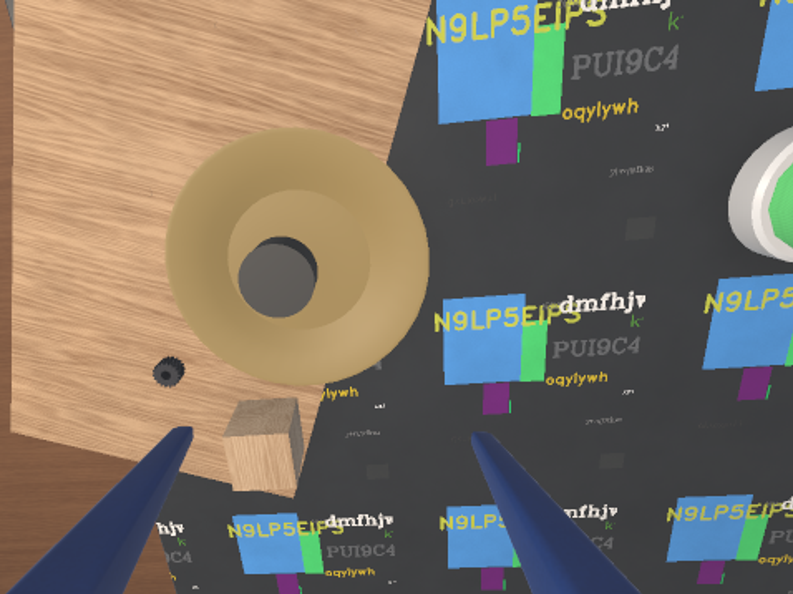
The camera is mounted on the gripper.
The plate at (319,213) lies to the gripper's left.
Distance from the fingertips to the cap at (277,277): 19.2cm.
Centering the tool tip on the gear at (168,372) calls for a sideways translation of 13.7cm left.
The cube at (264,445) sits 22.2cm from the gripper's fingertips.
